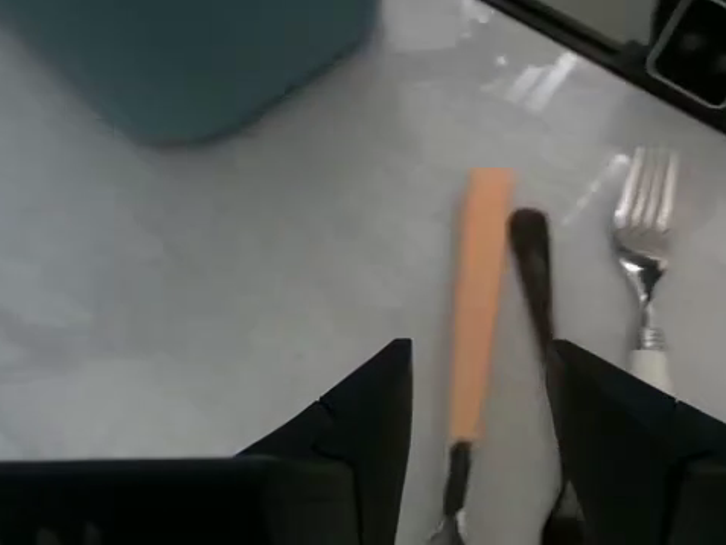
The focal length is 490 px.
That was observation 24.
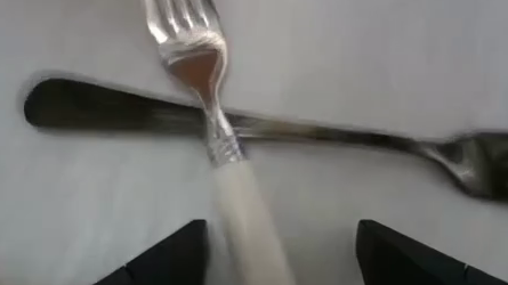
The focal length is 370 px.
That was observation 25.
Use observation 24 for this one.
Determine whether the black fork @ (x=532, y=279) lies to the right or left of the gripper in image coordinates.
Right
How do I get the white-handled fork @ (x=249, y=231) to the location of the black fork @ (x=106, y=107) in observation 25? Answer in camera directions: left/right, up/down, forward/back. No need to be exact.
Left 5 centimetres, then up 4 centimetres, then forward 1 centimetre
